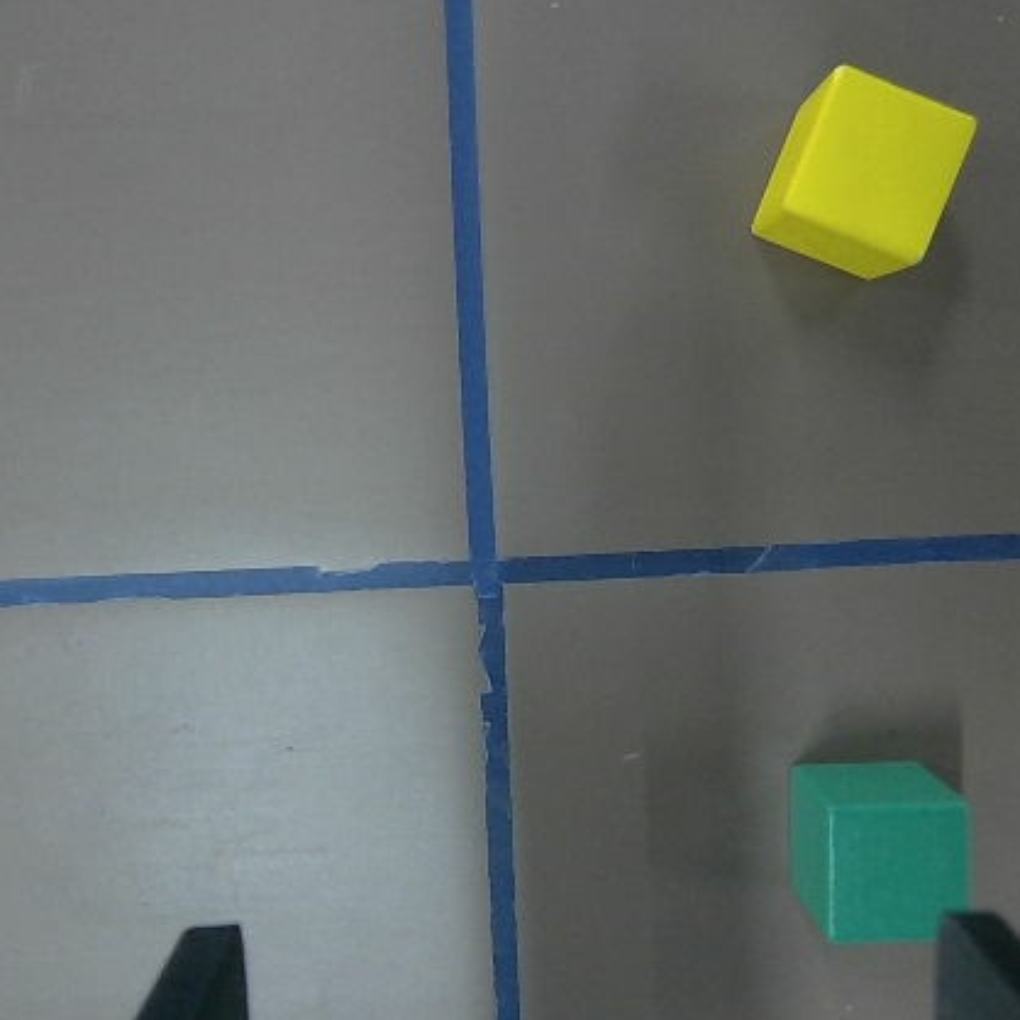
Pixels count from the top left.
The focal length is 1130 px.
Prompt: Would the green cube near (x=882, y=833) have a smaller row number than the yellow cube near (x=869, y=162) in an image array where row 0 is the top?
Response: no

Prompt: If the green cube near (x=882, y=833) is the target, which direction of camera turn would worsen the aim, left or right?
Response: left

